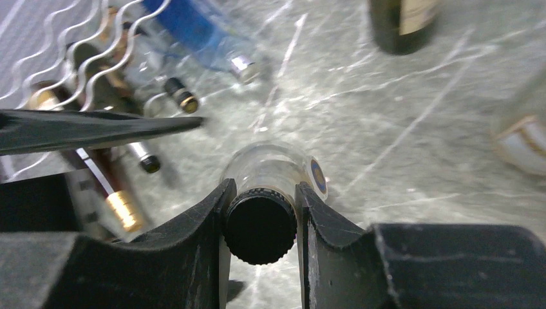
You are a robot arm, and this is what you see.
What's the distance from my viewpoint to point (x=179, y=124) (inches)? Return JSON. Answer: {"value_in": 5.7}
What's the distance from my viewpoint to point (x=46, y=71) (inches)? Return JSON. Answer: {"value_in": 18.7}
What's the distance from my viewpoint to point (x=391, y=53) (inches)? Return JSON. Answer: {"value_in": 13.3}
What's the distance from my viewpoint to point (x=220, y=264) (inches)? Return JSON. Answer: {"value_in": 4.1}
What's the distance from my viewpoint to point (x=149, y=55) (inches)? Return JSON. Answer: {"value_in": 15.8}
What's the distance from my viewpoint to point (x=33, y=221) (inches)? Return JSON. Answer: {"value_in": 6.0}
